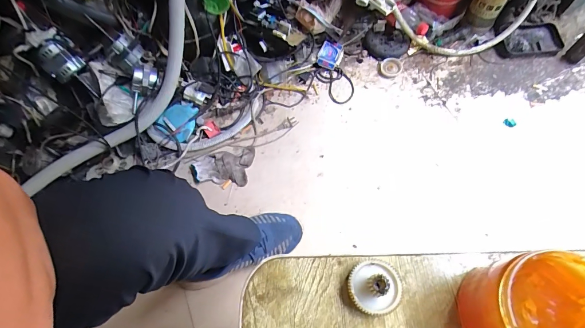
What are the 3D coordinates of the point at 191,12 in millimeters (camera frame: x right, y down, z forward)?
(-259, -388, 827)

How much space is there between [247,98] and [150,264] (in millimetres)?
713

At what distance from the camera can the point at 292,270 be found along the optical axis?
295 millimetres

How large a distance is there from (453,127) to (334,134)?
333 millimetres

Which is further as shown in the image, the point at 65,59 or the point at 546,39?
the point at 546,39

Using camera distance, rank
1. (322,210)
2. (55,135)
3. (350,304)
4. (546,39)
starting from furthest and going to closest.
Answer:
(546,39)
(55,135)
(322,210)
(350,304)

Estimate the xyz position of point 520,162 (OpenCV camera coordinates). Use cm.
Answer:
(58.6, -0.4, 83.1)

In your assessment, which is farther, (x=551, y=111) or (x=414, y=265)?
(x=551, y=111)

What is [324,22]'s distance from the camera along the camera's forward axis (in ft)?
2.999

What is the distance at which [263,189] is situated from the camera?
817mm

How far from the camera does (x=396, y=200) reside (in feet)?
2.608

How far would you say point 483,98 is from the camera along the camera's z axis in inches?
36.71

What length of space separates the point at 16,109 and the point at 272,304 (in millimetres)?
913

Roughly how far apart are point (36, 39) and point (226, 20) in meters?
0.450

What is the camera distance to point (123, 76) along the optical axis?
0.856 m

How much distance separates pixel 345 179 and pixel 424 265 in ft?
1.717

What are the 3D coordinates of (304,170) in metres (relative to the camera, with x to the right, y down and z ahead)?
(0.032, 0.017, 0.827)

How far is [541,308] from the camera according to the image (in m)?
0.242

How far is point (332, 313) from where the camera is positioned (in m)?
0.279

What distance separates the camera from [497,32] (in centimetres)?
98.8

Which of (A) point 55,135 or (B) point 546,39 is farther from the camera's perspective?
(B) point 546,39

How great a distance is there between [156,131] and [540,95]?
1089mm

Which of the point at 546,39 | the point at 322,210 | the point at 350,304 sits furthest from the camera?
the point at 546,39
